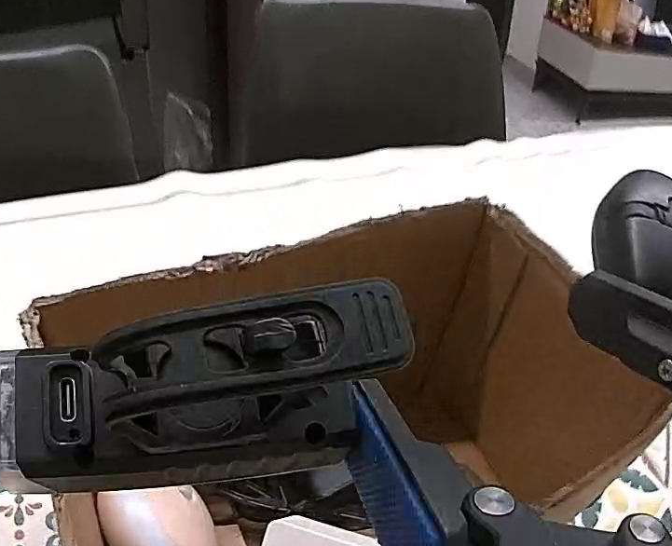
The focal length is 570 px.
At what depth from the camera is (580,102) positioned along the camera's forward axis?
2.438 m

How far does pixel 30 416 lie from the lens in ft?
0.282

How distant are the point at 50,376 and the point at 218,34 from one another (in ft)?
4.956

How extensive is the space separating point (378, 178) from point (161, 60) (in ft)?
3.733

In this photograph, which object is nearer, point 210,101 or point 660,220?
point 660,220

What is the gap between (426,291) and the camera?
31.0 cm

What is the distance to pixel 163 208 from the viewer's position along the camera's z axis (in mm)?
492

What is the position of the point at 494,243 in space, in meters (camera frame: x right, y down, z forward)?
(0.083, -0.014, 0.290)

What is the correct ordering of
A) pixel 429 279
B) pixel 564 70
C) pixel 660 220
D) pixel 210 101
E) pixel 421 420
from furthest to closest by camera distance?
pixel 564 70, pixel 210 101, pixel 421 420, pixel 429 279, pixel 660 220

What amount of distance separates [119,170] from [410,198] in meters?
0.295

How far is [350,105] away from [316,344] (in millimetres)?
682

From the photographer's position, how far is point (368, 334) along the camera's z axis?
3.37 inches

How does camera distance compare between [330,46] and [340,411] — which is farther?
[330,46]

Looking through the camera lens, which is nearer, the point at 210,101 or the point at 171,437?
the point at 171,437

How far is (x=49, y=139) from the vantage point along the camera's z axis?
0.511 m

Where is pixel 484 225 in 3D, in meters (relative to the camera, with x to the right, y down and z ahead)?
(0.078, -0.024, 0.292)

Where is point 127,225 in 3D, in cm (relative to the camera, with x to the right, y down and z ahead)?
(-17.9, -4.1, 47.0)

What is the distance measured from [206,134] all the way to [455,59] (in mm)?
1013

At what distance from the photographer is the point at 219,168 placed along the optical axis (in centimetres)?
166.6

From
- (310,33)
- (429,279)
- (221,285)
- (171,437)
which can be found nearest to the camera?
(171,437)

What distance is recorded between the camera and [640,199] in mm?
140

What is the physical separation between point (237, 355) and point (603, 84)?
8.855 ft

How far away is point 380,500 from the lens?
9.6 cm
